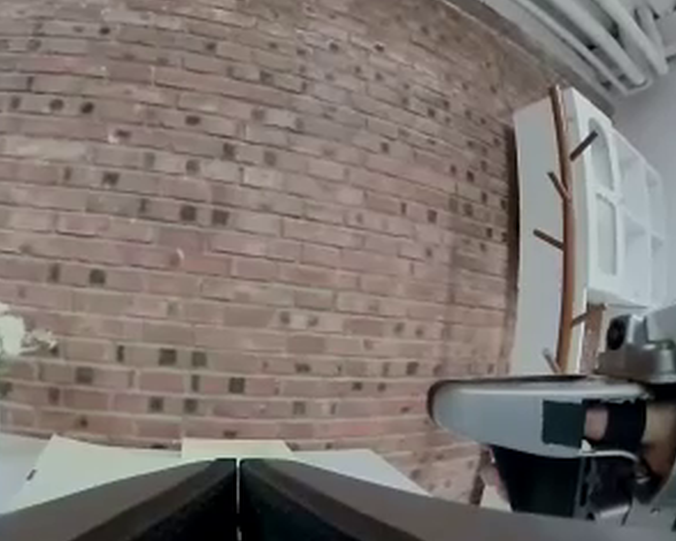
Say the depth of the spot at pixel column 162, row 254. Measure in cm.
Estimated at 71.7 cm.

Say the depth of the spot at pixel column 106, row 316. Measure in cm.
Estimated at 64.4 cm.

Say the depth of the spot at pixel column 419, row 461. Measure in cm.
Estimated at 107.6 cm.

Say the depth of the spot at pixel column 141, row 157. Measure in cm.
Estimated at 70.2 cm.

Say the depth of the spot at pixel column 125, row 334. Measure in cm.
Estimated at 66.3 cm.

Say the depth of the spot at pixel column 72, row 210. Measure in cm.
Estimated at 61.6 cm.

